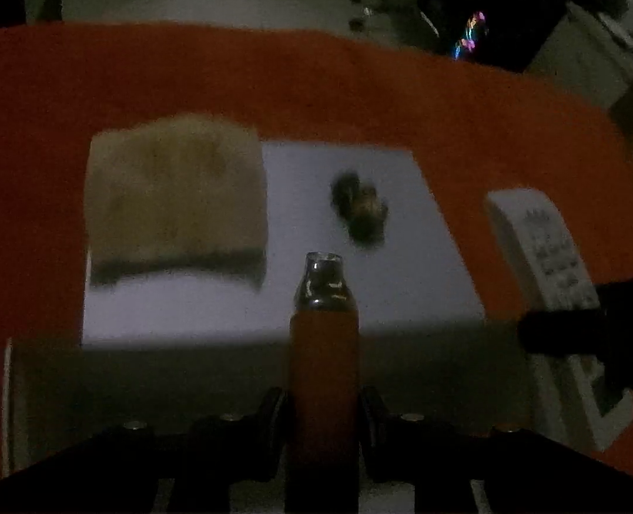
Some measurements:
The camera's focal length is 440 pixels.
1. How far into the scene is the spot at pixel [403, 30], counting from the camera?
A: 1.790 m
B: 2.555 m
A
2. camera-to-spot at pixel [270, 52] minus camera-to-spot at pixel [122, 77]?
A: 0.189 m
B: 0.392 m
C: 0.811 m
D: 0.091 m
D
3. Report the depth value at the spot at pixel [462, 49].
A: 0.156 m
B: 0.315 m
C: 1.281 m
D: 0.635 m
C
